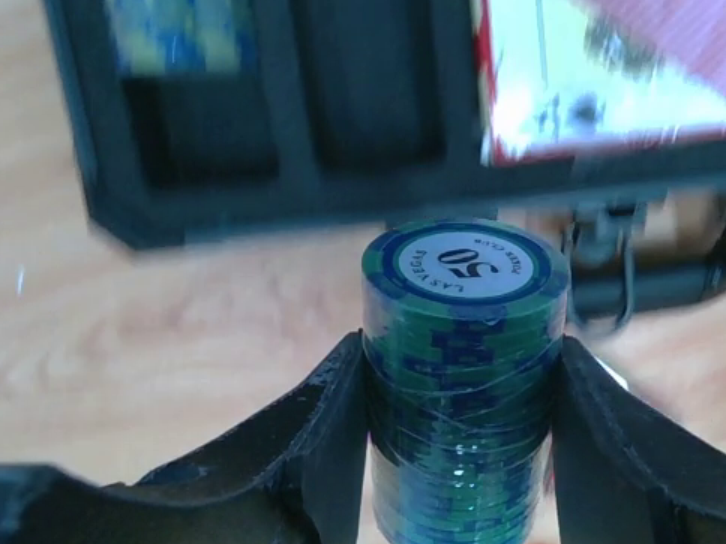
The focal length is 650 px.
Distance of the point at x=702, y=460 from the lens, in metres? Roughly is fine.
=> From the viewpoint of this photo, the point at x=702, y=460 is 0.07 metres away.
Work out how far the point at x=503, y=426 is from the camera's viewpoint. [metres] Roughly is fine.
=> The estimated depth of the point at x=503, y=426 from the camera is 0.12 metres.
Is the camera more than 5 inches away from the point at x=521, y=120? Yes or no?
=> yes
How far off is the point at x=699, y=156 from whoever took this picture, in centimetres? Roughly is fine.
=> The range from the camera to the point at x=699, y=156 is 20 centimetres.
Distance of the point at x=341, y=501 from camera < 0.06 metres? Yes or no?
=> no
